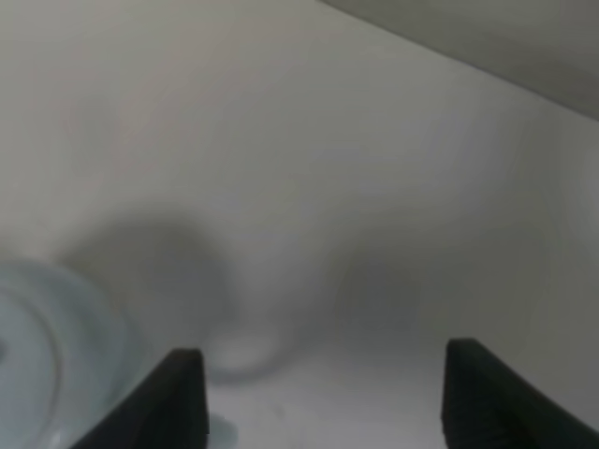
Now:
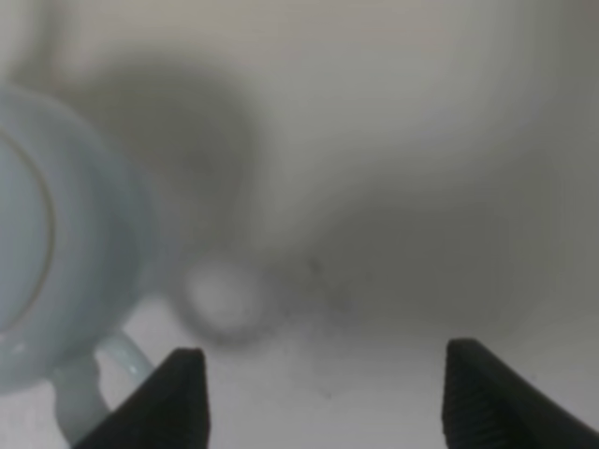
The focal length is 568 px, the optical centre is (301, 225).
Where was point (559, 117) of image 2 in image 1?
[473, 271]
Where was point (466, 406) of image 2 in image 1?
on the gripper
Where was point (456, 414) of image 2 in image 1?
on the gripper
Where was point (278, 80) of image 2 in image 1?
[244, 246]
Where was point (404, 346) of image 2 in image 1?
out of view
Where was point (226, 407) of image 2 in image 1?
out of view
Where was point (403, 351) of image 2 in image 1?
out of view
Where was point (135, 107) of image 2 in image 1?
[125, 271]
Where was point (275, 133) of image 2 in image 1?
[242, 289]
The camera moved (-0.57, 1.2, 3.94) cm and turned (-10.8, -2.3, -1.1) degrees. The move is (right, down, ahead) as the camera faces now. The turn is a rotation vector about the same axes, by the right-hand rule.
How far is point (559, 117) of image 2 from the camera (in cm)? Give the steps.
Same point in image 1: (473, 271)
Lens distortion: small
Corrected for the turn = (473, 271) rotated by (10.8, 2.3, 1.1) degrees = (499, 167)
Parallax in x = 499 - 559 = -60 px
Pixels from centre = 499 - 301 = 198 px
Depth = (focal length · move right - pixels from centre · move ahead) / parallax = (568 · (-0.57) - 198 · 3.94) / (-60) = (-323.76 - 780.12) / (-60) = -1103.88 / (-60) = 18.4 cm
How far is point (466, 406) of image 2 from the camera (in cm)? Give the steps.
Same point in image 1: it moves with the camera, so can't triangulate
Estimated depth ≈ 11.7 cm
